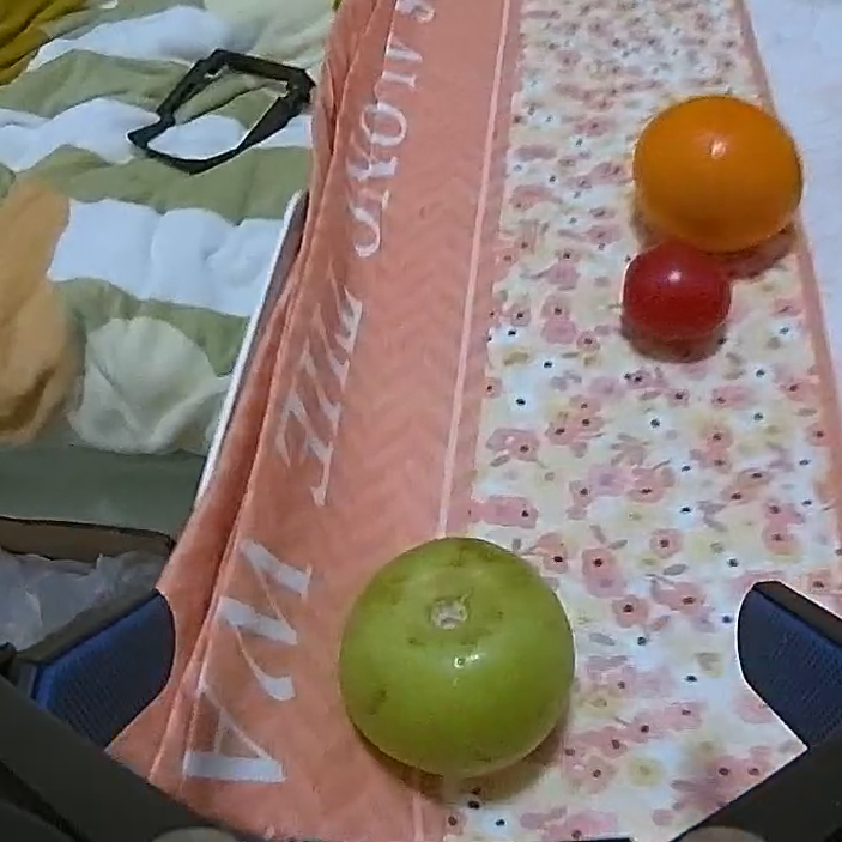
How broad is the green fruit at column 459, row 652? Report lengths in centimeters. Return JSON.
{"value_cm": 5.1}
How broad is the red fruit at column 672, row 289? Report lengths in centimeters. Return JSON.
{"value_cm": 3.3}
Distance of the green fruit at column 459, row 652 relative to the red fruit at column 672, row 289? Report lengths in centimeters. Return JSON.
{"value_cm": 13.4}
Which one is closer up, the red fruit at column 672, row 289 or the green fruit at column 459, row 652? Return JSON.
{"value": "green fruit"}
